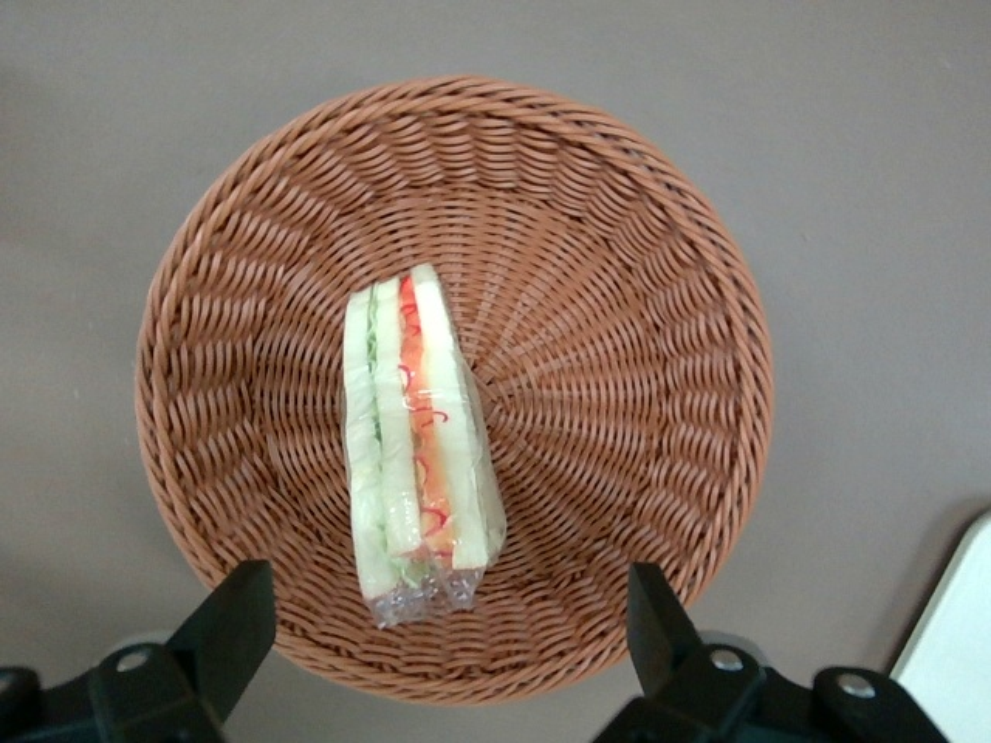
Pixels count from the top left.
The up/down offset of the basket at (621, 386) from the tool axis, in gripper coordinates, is 23 millimetres up.
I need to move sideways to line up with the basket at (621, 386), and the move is 77 millimetres to the right.
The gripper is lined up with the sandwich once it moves 20 millimetres to the left and 19 millimetres up.
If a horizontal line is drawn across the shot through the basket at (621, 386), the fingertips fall below it.
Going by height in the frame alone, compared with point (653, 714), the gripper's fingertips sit higher.
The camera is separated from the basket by 314 millimetres.
